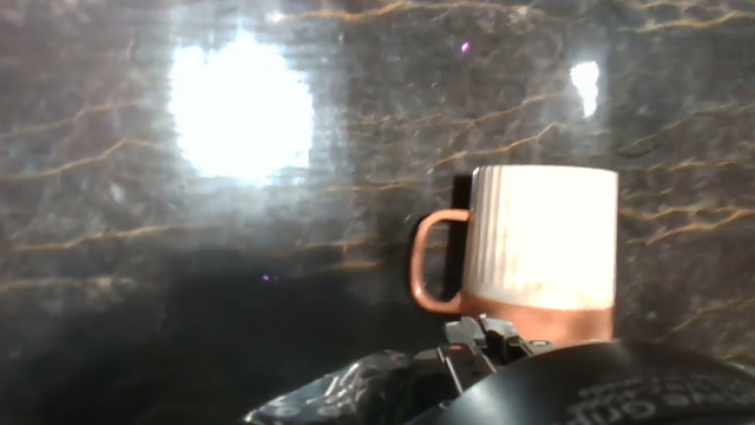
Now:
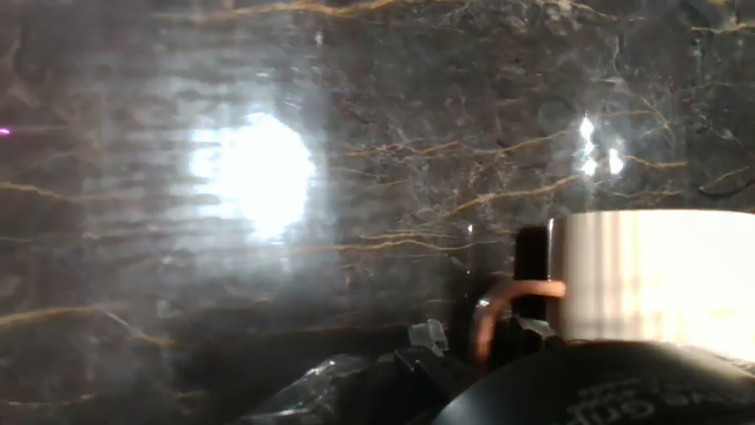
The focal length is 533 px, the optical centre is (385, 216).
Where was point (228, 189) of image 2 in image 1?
[277, 147]
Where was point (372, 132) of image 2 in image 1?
[379, 107]
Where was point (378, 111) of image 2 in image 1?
[384, 91]
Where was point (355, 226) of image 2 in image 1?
[368, 173]
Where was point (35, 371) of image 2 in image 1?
[155, 266]
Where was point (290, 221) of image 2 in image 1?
[322, 169]
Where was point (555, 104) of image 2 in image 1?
[512, 86]
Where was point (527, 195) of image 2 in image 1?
[490, 154]
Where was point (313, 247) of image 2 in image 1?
[338, 187]
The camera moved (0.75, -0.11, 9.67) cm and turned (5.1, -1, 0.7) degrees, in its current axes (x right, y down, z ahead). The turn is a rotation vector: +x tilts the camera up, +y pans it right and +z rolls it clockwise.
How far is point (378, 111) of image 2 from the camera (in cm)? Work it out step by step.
Same point in image 1: (384, 91)
Lens distortion: small
Corrected for the turn = (384, 91) rotated by (-5.1, 1, -0.7) degrees = (392, 140)
Disparity in y = 140 − 111 = 29 px
Pixels from centre = 140 − 216 = -76 px
Depth = (focal length × move down − pixels from centre × move ahead) ÷ disparity = (533 × (-0.11) − (-76) × 9.67) ÷ 29 = (-58.63 − (-734.92)) ÷ 29 = 676.29 ÷ 29 = 23.3 cm
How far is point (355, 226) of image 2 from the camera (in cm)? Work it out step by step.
Same point in image 1: (368, 173)
Lens distortion: small
Corrected for the turn = (368, 173) rotated by (-5.1, 1, -0.7) degrees = (377, 221)
Disparity in x = 377 − 355 = 22 px
Pixels from centre = 377 − 385 = -8 px
Depth = (focal length × move right − pixels from centre × move ahead) ÷ disparity = (533 × 0.75 − (-8) × 9.67) ÷ 22 = (399.75 − (-77.36)) ÷ 22 = 477.11 ÷ 22 = 21.7 cm
